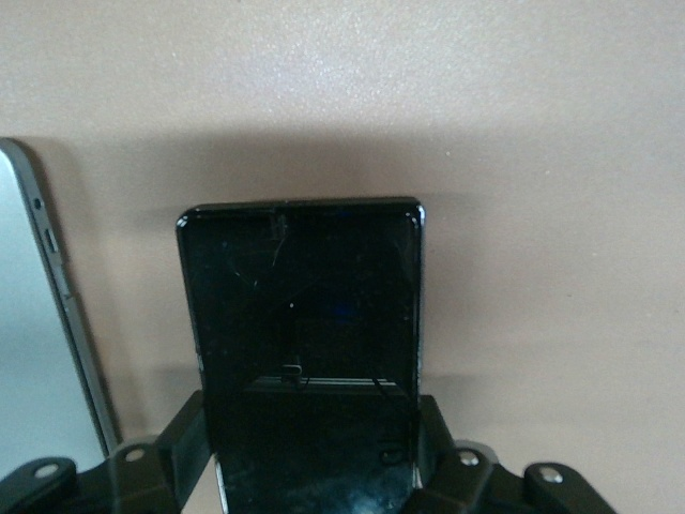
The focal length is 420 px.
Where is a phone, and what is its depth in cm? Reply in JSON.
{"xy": [303, 289], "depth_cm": 12.3}
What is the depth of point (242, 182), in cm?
13.1
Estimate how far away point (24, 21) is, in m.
0.118
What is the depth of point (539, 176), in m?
0.130
